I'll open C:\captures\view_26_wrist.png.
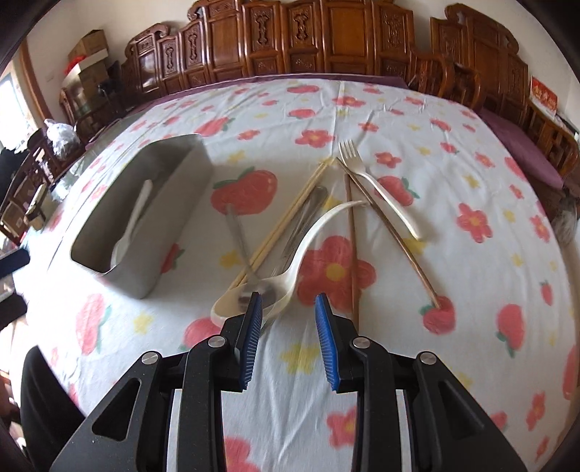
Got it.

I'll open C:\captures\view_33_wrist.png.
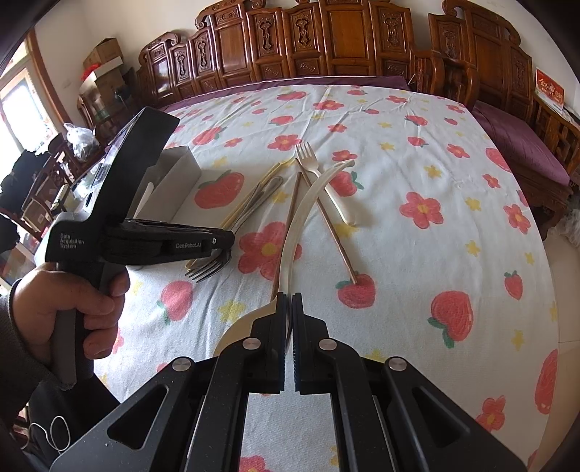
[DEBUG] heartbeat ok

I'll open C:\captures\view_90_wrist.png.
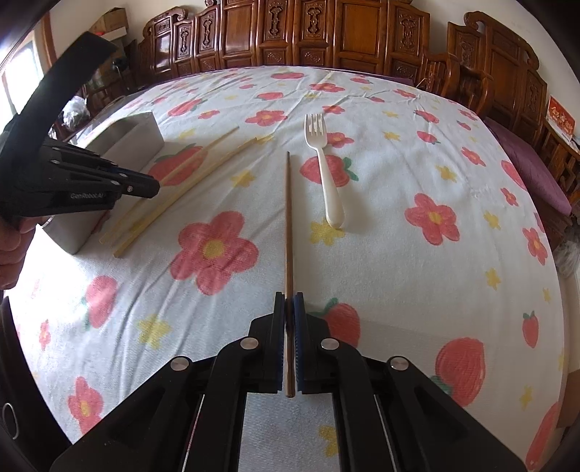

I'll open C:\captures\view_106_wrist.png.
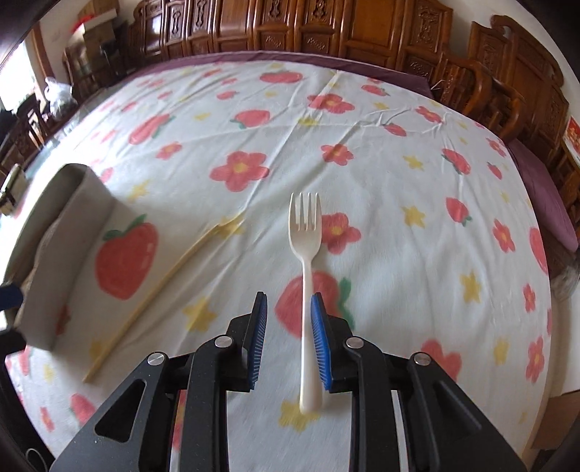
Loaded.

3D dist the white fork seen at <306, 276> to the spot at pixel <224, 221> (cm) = 7.9
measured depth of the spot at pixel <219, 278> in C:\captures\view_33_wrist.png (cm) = 22.2
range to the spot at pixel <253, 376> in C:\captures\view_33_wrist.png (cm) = 6.8
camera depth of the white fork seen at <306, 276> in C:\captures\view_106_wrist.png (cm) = 14.9
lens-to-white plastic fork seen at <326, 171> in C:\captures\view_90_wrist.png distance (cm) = 19.0
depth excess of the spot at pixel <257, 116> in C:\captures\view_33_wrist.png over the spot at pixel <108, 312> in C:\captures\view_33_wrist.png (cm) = 32.6
